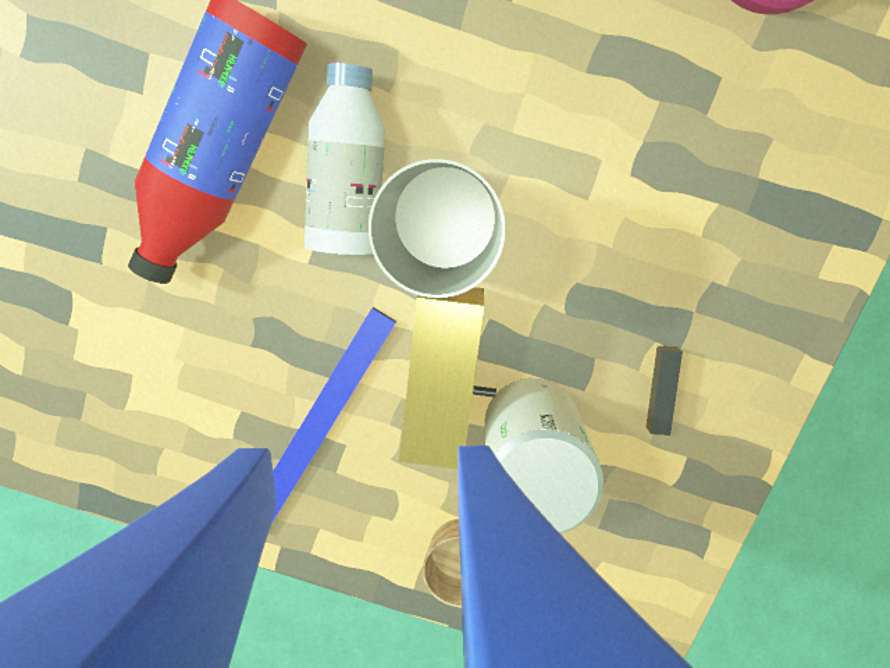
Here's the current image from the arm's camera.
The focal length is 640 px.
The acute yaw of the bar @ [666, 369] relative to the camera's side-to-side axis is 87 deg.
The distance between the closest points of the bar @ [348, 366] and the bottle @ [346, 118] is 4.5 cm.
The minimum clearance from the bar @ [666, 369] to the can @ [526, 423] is 5.3 cm.
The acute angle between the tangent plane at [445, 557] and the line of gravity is 90 deg.
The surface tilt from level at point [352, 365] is 0 deg.
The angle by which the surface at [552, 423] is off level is 89 deg.
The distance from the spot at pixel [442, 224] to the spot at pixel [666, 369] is 19.8 cm.
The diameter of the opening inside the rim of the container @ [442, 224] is 7.7 cm.
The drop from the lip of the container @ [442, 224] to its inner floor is 9.6 cm.
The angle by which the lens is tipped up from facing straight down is 15 deg.
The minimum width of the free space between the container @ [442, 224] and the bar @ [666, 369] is 14.9 cm.
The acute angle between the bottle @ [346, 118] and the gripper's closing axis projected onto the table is 84 deg.
